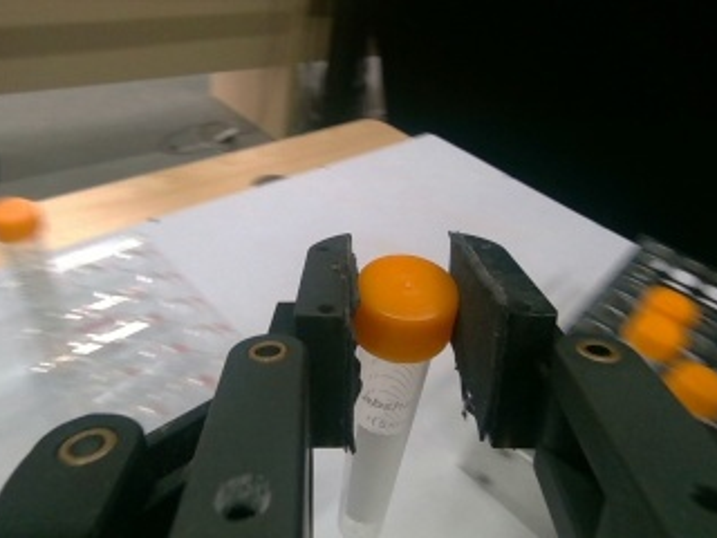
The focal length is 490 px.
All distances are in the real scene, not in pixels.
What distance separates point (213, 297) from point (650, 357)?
10.91 inches

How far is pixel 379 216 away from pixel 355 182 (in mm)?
65

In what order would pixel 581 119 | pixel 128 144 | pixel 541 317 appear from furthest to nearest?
pixel 128 144
pixel 581 119
pixel 541 317

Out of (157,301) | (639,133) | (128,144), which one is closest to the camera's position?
(157,301)

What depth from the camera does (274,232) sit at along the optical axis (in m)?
0.434

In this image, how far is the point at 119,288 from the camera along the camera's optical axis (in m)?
0.256

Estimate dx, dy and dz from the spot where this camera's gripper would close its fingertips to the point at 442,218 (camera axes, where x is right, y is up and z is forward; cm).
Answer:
(7.8, 5.9, 38.8)

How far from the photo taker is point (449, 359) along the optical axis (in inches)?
13.94

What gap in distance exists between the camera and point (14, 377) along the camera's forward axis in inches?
11.07

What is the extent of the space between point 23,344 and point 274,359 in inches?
12.09

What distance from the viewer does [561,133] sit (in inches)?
43.95

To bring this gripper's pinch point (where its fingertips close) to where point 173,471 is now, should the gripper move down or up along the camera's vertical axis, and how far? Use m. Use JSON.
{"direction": "down", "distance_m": 0.020}

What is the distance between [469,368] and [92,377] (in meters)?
0.188

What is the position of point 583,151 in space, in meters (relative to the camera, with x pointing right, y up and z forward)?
(0.501, 0.262, 1.086)

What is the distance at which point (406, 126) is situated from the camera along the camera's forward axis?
5.066ft

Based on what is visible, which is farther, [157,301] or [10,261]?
[157,301]

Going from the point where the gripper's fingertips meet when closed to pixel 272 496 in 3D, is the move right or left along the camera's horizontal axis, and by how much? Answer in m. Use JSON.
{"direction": "left", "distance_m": 0.016}

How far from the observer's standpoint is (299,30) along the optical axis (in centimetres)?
169.7

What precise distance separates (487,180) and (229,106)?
73.25 inches

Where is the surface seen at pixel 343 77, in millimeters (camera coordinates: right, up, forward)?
(-46, 601, 1522)

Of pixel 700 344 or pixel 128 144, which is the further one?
pixel 128 144

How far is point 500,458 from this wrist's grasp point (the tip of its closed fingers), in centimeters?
19.0

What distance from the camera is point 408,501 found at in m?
0.268

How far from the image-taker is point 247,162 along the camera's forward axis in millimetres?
560

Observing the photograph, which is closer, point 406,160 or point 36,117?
point 406,160

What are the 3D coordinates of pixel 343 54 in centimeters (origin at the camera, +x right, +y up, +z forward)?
(-4.5, 65.7, 148.8)

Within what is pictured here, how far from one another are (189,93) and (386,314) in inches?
96.90
